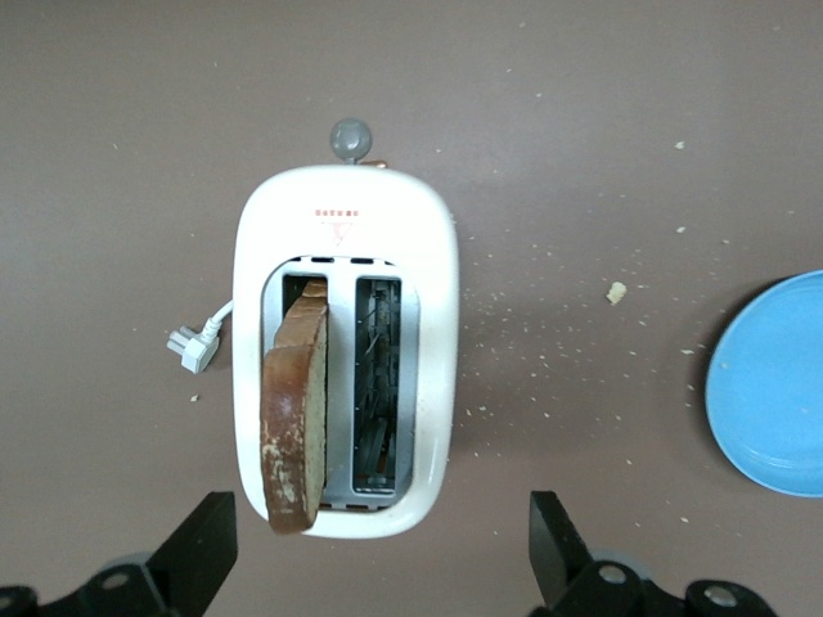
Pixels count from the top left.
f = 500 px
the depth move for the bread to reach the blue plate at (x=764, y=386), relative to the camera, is farther
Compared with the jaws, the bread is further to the left in the image.
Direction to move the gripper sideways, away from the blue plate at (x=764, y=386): left.
